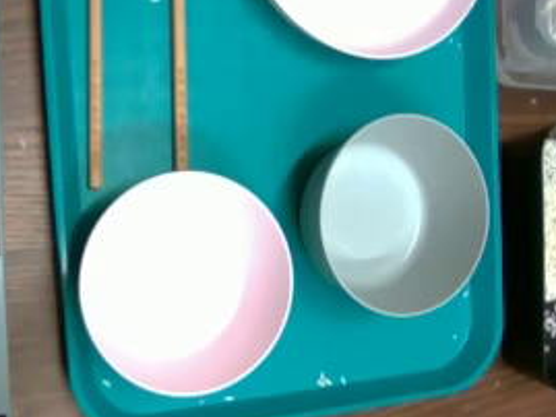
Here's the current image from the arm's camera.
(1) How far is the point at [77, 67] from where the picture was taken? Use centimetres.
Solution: Approximately 37.4 cm.
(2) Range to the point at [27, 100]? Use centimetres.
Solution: Approximately 36.5 cm.
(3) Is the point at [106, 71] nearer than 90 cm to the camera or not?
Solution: Yep.
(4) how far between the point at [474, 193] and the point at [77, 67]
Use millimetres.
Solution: Approximately 256 mm.
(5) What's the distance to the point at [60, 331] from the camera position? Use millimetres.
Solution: Approximately 369 mm.
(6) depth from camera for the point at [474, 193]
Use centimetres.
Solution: Approximately 44.9 cm.
